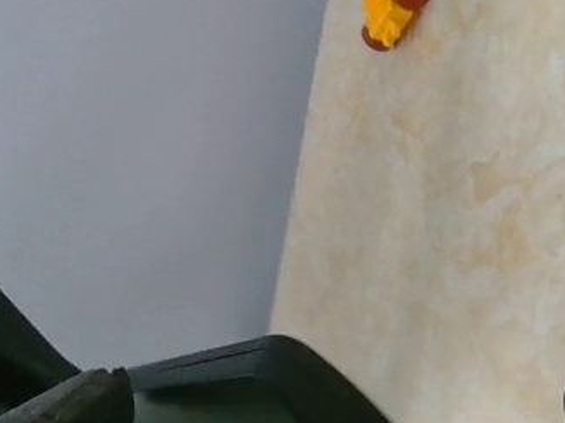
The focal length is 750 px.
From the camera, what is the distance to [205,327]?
0.812 metres

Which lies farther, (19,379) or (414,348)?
(414,348)

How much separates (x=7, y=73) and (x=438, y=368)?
478mm

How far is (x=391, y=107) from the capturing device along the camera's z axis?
0.568m

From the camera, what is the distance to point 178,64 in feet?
2.472

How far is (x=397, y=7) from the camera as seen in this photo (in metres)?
0.532

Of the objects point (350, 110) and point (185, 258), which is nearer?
point (350, 110)

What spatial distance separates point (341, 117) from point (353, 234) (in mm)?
112

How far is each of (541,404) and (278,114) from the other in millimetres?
491

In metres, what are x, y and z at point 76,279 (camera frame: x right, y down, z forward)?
(-0.202, 0.069, 0.762)

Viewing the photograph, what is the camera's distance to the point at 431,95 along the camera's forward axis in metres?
0.513

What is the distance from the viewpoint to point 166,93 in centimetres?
75.5

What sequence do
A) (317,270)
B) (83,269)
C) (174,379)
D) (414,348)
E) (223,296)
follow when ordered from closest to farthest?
(174,379)
(414,348)
(317,270)
(83,269)
(223,296)

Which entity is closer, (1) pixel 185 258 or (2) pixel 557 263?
(2) pixel 557 263

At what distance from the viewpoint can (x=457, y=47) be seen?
0.489 metres

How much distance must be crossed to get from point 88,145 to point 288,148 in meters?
0.200

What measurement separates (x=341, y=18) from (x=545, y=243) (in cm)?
36.7

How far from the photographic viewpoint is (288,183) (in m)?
0.810

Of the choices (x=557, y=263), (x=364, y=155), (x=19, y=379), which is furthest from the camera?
(x=364, y=155)

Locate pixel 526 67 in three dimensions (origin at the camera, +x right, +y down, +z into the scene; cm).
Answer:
(13.8, -8.1, 41.6)

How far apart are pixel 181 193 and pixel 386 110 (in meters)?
0.277

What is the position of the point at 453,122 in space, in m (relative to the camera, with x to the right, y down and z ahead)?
(0.112, -0.057, 0.483)

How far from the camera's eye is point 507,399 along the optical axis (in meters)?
0.392
